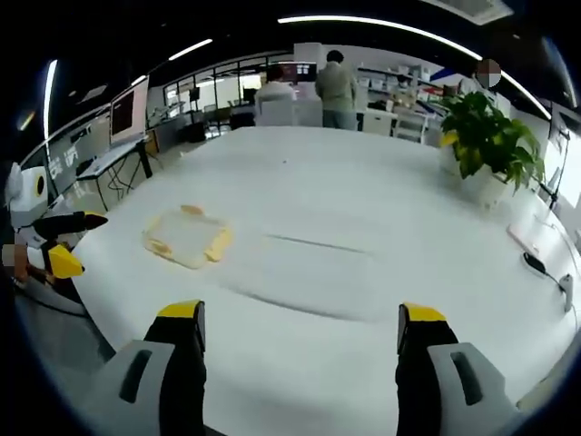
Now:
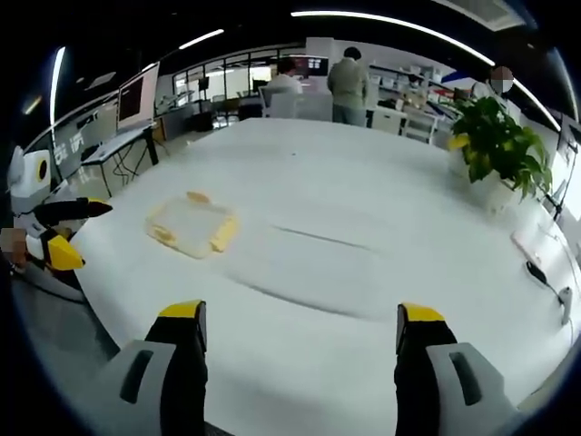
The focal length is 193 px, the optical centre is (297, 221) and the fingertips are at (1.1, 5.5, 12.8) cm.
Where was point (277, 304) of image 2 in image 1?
[275, 311]
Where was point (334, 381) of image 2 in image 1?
[334, 384]
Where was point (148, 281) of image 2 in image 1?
[147, 292]
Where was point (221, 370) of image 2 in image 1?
[222, 375]
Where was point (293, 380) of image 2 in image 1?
[294, 384]
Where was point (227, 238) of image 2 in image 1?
[222, 249]
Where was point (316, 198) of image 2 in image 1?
[308, 205]
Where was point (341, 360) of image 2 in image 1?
[341, 363]
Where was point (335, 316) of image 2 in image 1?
[334, 320]
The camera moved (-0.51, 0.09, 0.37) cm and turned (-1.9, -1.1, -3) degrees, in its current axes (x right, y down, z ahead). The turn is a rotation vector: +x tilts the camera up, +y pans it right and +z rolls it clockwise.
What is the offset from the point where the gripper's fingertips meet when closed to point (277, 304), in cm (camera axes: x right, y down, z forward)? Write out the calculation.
In image 1: (275, 311)
Lens distortion: small
With the camera's turn undone = (275, 311) rotated by (1.9, 1.1, 3) degrees = (275, 302)
Shift in x = 275 - 277 = -2 px, too small to triangulate
Estimated depth ≈ 20.3 cm
Right of the camera ≈ -2.3 cm
Down from the camera ≈ 9.5 cm
From the fingertips = (right, down, depth) - fingertips = (-2.3, 9.5, 20.3) - (1.1, 5.5, 12.8) = (-3.4, 4.0, 7.5) cm
Between the fingers? no
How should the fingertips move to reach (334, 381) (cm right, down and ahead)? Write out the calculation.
In image 1: (334, 384)
Lens distortion: too large to triangulate
Estimated depth ≈ 13.4 cm
Right of the camera ≈ 3.5 cm
Down from the camera ≈ 15.4 cm
From the fingertips = (right, down, depth) - fingertips = (3.5, 15.4, 13.4) - (1.1, 5.5, 12.8) = (2.4, 9.9, 0.6) cm
Between the fingers? no
